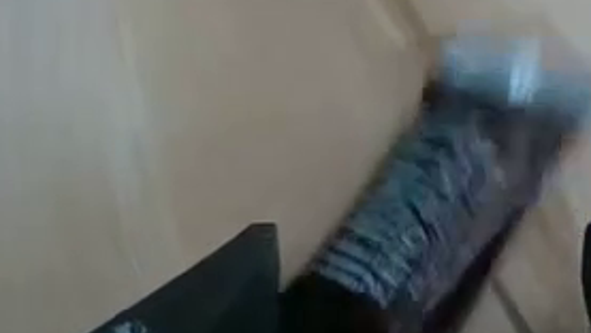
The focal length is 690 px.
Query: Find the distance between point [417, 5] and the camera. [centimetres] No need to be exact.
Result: 15 cm
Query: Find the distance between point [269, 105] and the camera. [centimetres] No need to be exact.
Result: 14 cm
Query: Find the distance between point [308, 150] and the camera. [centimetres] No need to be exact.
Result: 13 cm
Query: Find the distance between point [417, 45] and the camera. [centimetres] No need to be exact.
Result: 15 cm
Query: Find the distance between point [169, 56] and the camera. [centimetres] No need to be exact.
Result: 15 cm
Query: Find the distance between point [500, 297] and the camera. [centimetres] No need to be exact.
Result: 11 cm
